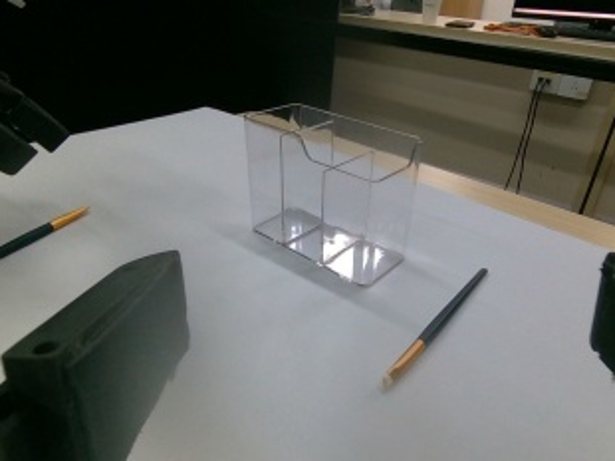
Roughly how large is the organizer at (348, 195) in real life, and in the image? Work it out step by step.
Actual size: about 13.4 cm
Edges: (248, 171), (410, 216)
Apparent size = sqrt((410 - 248)^2 + (216 - 171)^2) = 168 px
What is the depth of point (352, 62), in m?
1.713
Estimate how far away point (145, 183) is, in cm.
44.6
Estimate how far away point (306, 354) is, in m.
0.259
